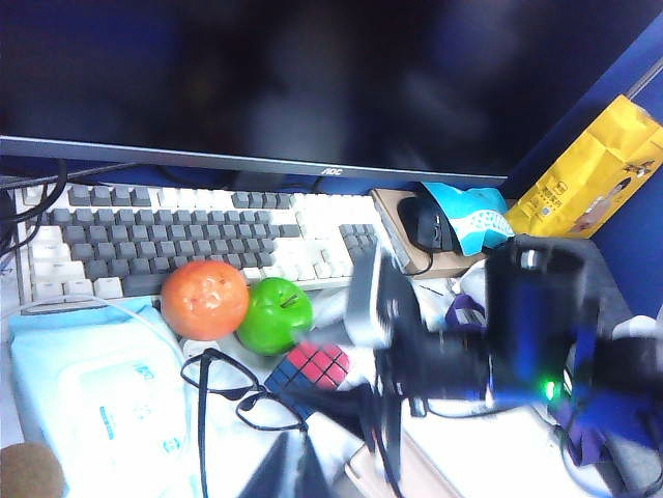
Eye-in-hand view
[request] farther from camera: the point at (x=225, y=53) or the point at (x=485, y=479)? Tell me briefly.
[reply] The point at (x=485, y=479) is deeper.
[request] Estimate how far from the lens the point at (x=168, y=404) is. (Unit: cm) Tell me briefly.
[reply] Estimated at 38.5 cm.
[request] From where this photo was taken, how far away is the point at (x=399, y=216) in cm? Tell me briefly.
[reply] 75.5 cm or so.
[request] What's the depth to the point at (x=454, y=249) in cm? Tell me briefly.
[reply] The camera is 75.7 cm from the point at (x=454, y=249).
[request] Could you estimate how far the point at (x=392, y=467) is from the camera in cm? Tell me briefly.
[reply] Approximately 30.6 cm.
[request] what is distance between the point at (x=454, y=249) and the point at (x=485, y=479)
(Unit: cm) Tell me briefly.
[reply] Close to 34.6 cm.
